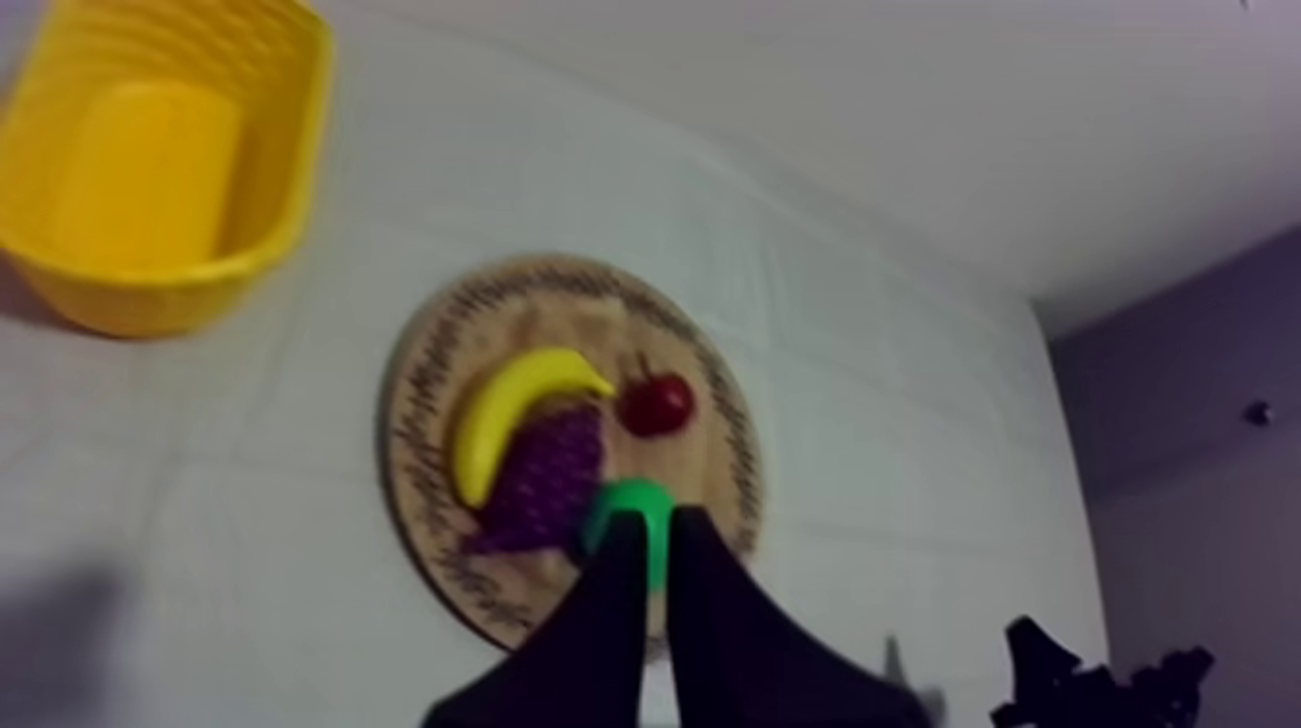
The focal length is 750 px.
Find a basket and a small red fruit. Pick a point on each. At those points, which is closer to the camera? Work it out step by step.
Basket: pixel (159, 134), depth ≈ 42.5 cm
Small red fruit: pixel (657, 403), depth ≈ 57.0 cm
Depths: 42.5 < 57.0
Closer to the camera: basket
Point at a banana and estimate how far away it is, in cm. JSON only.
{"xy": [548, 370], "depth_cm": 52.4}
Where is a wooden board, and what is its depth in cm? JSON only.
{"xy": [544, 299], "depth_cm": 57.7}
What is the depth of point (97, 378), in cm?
36.0
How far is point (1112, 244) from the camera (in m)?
1.063
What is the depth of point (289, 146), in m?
0.406
